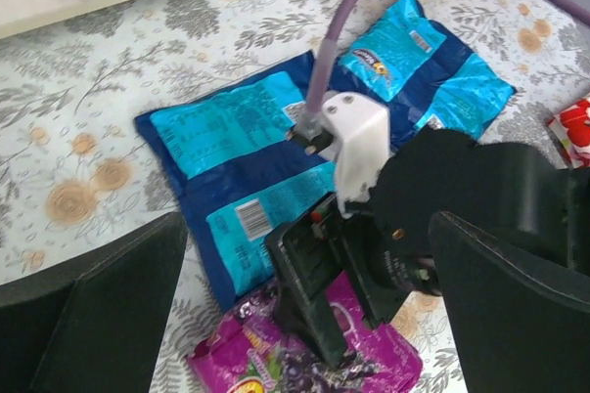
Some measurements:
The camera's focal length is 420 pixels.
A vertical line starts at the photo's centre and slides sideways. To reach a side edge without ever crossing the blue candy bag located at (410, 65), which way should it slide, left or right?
left
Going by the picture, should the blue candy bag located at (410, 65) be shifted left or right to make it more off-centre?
right
